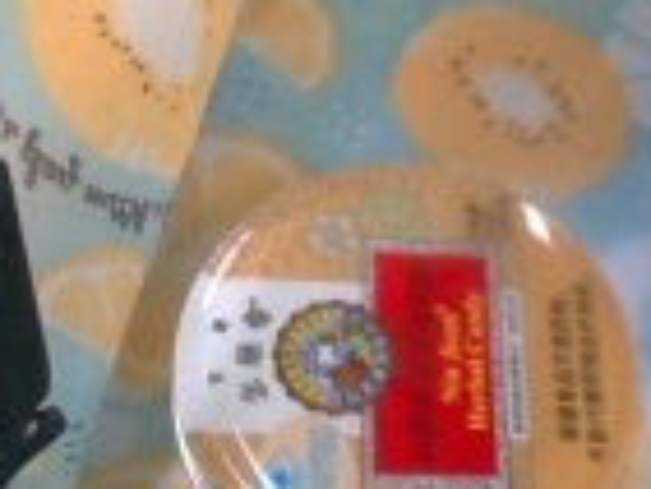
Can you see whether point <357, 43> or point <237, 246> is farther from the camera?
Point <357, 43>.
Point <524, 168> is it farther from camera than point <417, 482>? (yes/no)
Yes.
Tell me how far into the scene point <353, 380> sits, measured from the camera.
14.8cm.
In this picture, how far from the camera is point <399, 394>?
14.6cm.
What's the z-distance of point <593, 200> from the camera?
19.1cm.
